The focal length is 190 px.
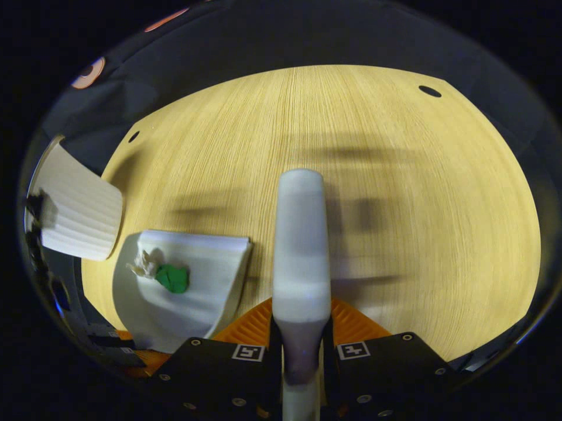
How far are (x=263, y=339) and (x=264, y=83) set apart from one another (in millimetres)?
406

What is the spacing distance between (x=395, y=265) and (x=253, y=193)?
6.04 inches

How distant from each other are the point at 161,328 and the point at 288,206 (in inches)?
8.50

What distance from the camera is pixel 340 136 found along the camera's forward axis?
0.19 m

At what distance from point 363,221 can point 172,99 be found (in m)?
0.48

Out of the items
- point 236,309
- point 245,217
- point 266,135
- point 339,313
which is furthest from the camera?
point 266,135

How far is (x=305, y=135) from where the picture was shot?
0.20 m

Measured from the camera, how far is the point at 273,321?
98mm

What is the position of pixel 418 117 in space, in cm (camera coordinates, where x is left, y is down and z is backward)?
(-18.7, -15.2, -17.7)

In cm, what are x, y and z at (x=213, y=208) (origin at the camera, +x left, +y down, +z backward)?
(7.2, -0.3, -19.2)

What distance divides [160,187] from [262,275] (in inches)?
8.10

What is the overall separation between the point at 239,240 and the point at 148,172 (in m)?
0.23

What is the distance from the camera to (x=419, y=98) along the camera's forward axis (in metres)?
0.19

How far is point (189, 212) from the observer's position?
0.653 ft

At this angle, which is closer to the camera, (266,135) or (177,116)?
(266,135)

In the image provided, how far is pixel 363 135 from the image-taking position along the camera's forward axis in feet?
0.60

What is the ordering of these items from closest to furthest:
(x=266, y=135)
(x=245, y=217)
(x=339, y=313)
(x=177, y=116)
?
(x=339, y=313), (x=245, y=217), (x=266, y=135), (x=177, y=116)

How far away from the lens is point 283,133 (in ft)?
0.69

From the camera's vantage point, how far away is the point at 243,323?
0.308 ft

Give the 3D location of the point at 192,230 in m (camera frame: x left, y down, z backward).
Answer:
(0.097, 0.024, -0.189)

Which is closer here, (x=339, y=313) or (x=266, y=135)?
(x=339, y=313)

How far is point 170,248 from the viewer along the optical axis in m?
0.18

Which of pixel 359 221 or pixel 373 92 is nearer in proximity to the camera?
pixel 359 221
